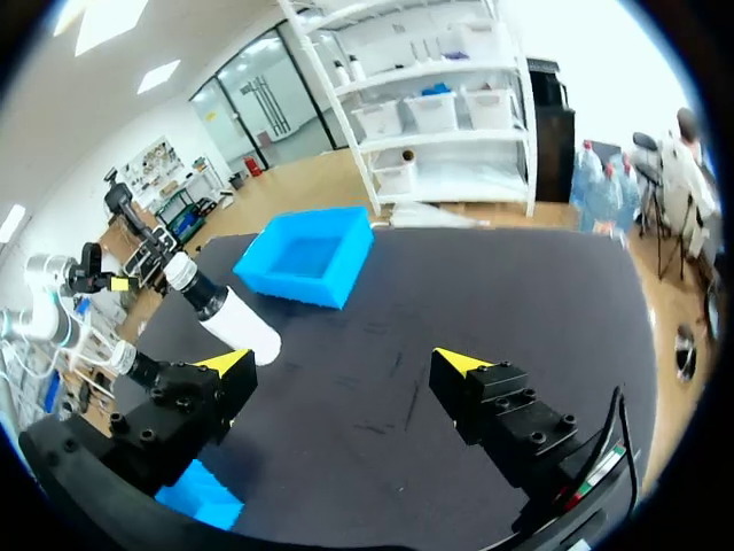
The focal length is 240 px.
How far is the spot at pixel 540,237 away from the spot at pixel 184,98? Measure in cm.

It's about 576 cm.

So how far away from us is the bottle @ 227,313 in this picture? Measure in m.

It's about 0.27 m away.

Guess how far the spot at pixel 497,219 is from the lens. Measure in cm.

Estimated at 134 cm.

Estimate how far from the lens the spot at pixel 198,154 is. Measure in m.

Its depth is about 3.74 m.

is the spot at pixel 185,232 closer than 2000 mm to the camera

No

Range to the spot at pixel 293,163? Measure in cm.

Close to 384 cm.

